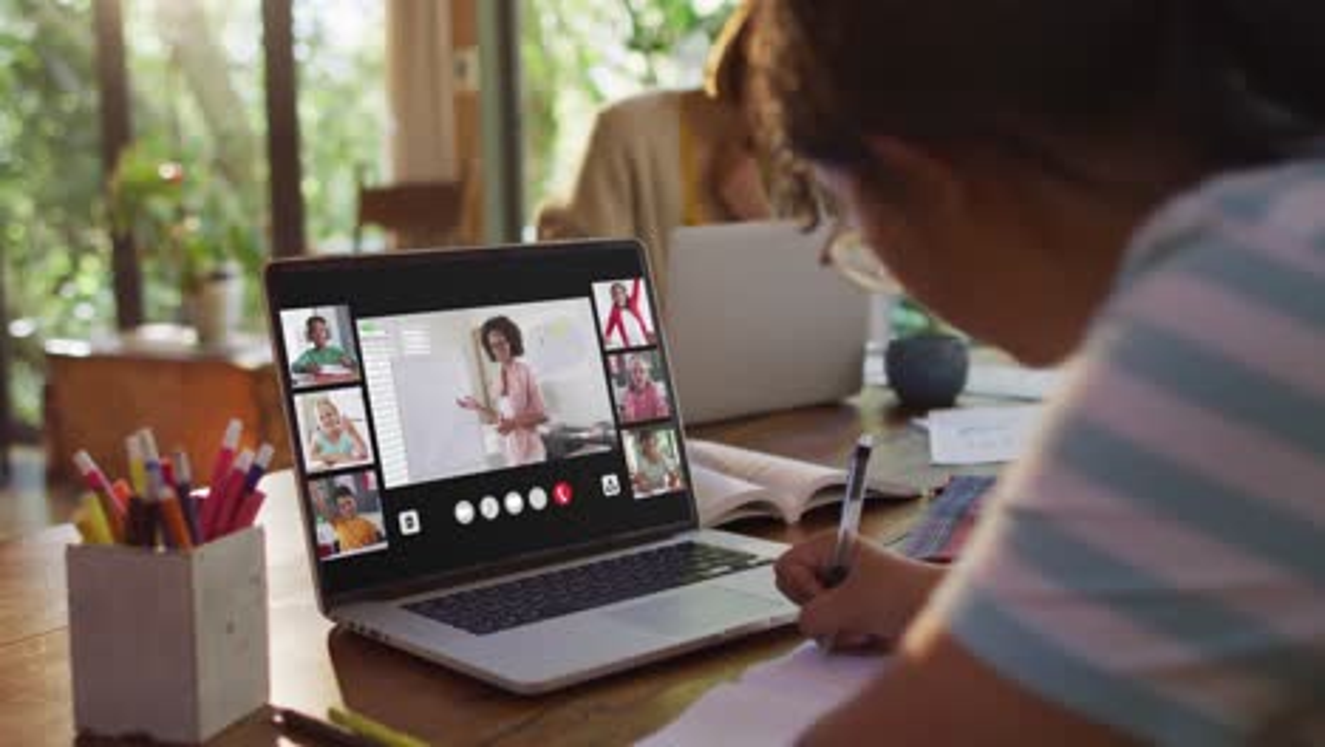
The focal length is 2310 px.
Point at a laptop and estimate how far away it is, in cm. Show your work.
Pixel: (505, 462)
Opposite edges: (273, 264), (692, 649)
Span in the image = √((692 - 273)² + (649 - 264)²) = 569 px
Actual span ≈ 37.7 cm
Depth = focal length × actual span / span in the image = 2310 × 37.7 / 569 = 153.1 cm
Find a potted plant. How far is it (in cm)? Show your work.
Pixel: (185, 239)
Opposite edges: (134, 145), (236, 326)
Span in the image = √((236 - 134)² + (326 - 145)²) = 208 px
Actual span ≈ 42.2 cm
Depth = focal length × actual span / span in the image = 2310 × 42.2 / 208 = 468.7 cm
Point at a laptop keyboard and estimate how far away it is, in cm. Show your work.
Pixel: (584, 587)
Opposite edges: (409, 609), (768, 558)
Span in the image = √((768 - 409)² + (609 - 558)²) = 363 px
Actual span ≈ 23.7 cm
Depth = focal length × actual span / span in the image = 2310 × 23.7 / 363 = 150.8 cm
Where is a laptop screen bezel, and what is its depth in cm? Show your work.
Pixel: (513, 561)
Opposite edges: (264, 284), (666, 539)
Span in the image = √((666 - 264)² + (539 - 284)²) = 476 px
Actual span ≈ 30.6 cm
Depth = focal length × actual span / span in the image = 2310 × 30.6 / 476 = 148.5 cm
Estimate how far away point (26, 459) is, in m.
5.206
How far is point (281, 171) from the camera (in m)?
4.967
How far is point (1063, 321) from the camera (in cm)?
106.9
